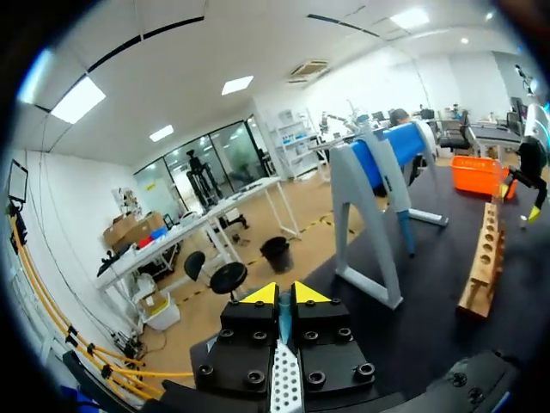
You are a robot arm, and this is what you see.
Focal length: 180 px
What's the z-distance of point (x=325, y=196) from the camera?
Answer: Approximately 294.5 centimeters
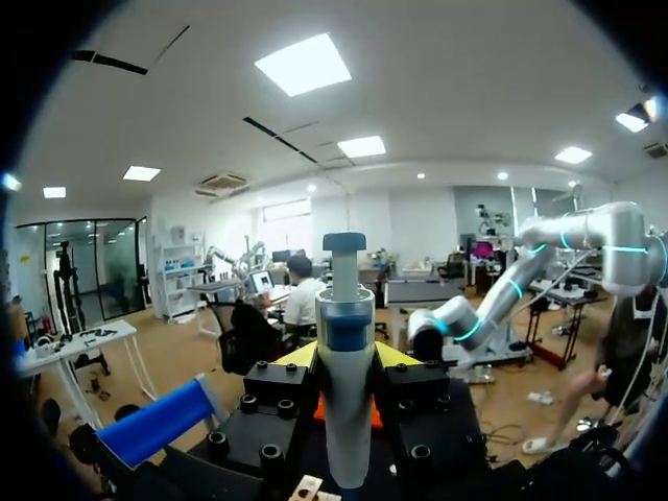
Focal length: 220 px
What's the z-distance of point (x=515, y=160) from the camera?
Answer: Approximately 280.9 centimeters
